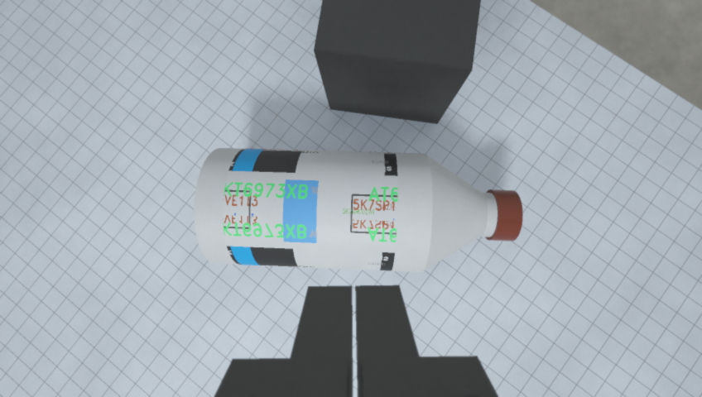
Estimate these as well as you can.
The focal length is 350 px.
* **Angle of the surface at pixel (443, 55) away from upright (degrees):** 90
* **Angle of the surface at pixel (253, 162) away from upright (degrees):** 51
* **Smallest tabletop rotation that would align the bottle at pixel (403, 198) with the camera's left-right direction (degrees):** 2
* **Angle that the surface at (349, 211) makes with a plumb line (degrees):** 83
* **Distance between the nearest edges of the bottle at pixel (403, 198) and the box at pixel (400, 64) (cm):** 3.3
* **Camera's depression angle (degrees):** 83
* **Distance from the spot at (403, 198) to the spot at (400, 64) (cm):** 6.6
